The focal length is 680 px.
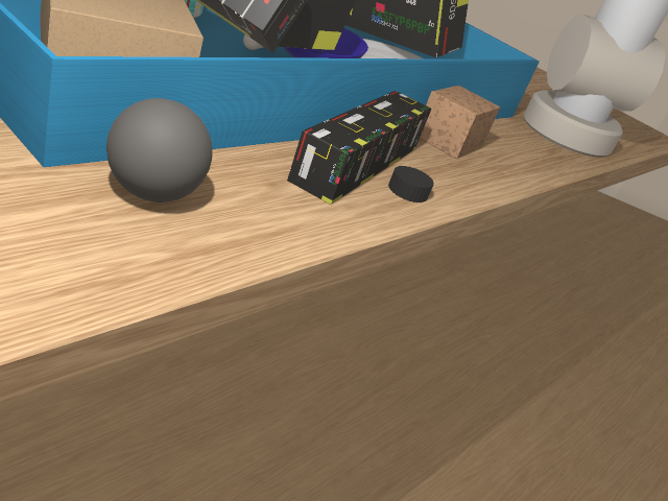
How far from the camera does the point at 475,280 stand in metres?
2.095

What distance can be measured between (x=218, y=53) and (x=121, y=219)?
0.346 m

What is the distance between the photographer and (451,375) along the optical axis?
1676 mm

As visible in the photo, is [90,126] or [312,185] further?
[312,185]

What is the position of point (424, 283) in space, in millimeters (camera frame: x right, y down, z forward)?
(265, 97, 1989)

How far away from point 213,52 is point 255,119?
0.200 meters

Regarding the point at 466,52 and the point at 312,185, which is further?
the point at 466,52

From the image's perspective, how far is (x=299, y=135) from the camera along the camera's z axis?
0.598 m

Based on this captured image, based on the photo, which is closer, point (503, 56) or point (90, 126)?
point (90, 126)

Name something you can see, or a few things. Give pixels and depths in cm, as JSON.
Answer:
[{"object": "box", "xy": [357, 145], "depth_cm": 51.5}, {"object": "ball", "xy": [159, 149], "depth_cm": 40.7}, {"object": "cap", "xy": [410, 184], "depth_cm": 56.1}]

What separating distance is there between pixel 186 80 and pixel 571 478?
136.0 cm

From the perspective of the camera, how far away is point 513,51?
837 mm

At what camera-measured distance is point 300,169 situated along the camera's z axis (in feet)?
1.712

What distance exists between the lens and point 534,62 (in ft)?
2.667

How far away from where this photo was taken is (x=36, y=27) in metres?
0.622

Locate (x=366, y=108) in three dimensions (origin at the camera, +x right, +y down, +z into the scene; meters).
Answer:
(0.029, -0.124, 0.590)

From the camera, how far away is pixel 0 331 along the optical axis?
0.319 metres

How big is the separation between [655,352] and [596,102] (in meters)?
1.511
